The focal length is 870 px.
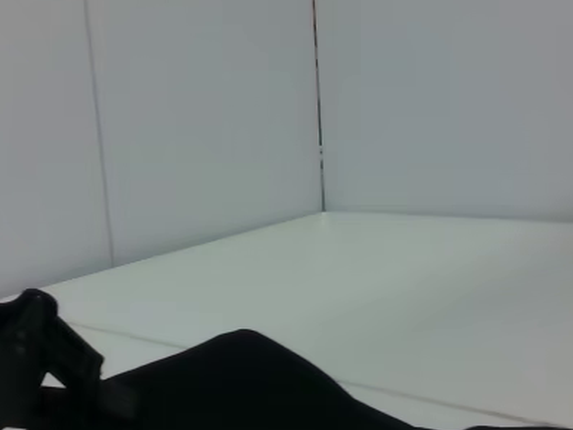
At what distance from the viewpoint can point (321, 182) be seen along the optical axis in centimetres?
130.9

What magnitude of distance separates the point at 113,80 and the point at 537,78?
1.658 feet

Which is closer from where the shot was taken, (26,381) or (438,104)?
(26,381)

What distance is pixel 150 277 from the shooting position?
95.5 centimetres

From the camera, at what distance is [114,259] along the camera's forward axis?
1.036 m

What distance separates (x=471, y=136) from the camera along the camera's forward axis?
1.149 m

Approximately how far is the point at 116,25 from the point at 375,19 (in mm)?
375

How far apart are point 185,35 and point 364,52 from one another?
0.270 m

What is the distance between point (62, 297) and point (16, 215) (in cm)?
11.2

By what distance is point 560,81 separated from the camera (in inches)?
41.87

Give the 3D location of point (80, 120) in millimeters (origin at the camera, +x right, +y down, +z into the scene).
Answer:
(-233, -107, 979)

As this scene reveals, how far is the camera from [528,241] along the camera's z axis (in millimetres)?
1010

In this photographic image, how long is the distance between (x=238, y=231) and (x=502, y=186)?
1.139 ft

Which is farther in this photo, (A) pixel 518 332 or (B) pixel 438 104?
(B) pixel 438 104

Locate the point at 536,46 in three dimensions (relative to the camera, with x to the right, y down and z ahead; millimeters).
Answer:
(296, -200, 1074)

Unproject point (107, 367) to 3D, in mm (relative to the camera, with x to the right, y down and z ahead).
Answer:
(-135, 115, 651)

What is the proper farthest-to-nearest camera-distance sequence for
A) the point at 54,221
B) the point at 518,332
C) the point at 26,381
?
the point at 54,221
the point at 518,332
the point at 26,381

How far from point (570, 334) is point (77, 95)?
0.584m

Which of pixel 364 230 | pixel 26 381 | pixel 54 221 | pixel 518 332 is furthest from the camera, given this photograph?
pixel 364 230

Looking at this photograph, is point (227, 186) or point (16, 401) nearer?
point (16, 401)

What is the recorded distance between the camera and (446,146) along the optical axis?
117.3cm

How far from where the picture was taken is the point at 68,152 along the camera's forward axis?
97.2 centimetres

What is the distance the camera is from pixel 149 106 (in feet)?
3.453
